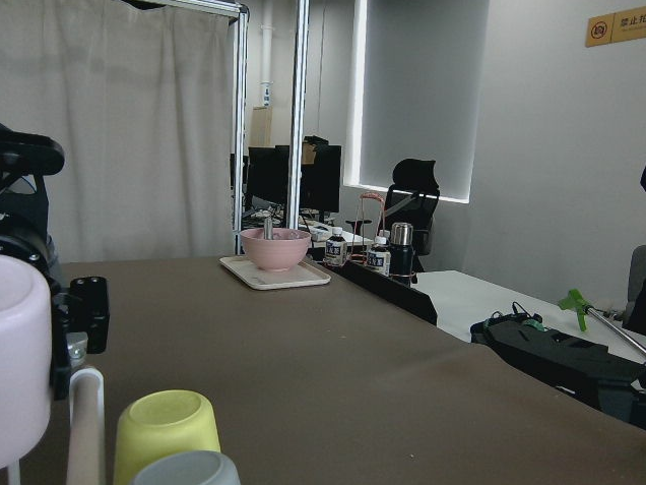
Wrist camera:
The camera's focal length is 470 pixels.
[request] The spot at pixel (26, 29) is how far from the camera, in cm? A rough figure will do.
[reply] Somewhere near 161 centimeters.
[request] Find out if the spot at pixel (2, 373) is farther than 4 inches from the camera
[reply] yes
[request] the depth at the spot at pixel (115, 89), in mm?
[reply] It's about 1764 millimeters away.
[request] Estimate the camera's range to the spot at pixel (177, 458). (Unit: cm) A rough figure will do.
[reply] Around 26 centimeters.
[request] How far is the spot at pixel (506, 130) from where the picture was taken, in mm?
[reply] 3131 millimeters from the camera.
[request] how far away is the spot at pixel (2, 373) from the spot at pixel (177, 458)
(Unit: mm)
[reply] Close to 98 millimeters.
